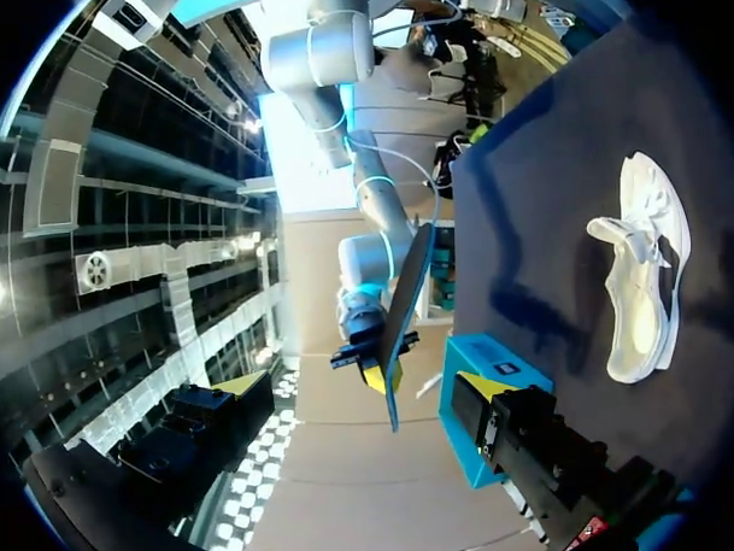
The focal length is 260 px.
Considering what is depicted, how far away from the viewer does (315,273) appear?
8.122 ft

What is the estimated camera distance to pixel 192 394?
0.064 meters

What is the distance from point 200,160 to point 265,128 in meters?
4.695

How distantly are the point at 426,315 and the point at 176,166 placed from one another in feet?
17.187

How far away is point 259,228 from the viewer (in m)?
7.117

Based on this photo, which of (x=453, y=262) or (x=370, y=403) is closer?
(x=453, y=262)

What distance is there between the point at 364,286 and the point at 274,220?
24.045 ft

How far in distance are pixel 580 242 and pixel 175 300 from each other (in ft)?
17.610

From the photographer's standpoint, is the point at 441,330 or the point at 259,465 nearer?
the point at 441,330

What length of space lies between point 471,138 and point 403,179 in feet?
2.311

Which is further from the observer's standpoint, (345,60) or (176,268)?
(176,268)

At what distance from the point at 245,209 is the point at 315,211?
5.464 metres

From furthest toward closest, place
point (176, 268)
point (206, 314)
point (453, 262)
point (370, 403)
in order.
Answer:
1. point (206, 314)
2. point (176, 268)
3. point (370, 403)
4. point (453, 262)

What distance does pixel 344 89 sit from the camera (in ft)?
4.414

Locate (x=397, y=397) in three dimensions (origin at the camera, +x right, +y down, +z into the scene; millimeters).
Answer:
(322, 1287, 2473)

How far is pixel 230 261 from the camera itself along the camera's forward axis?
19.941 ft

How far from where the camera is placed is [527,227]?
20.38 inches

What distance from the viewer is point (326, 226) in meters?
2.314

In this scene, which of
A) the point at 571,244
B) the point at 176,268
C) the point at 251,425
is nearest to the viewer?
the point at 251,425

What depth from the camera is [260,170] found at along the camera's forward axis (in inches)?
279.26

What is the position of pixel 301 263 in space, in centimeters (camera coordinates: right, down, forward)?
(-63.6, -11.9, 243.9)

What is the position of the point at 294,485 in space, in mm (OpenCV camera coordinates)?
(-565, 1652, 1444)

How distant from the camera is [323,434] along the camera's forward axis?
2094mm
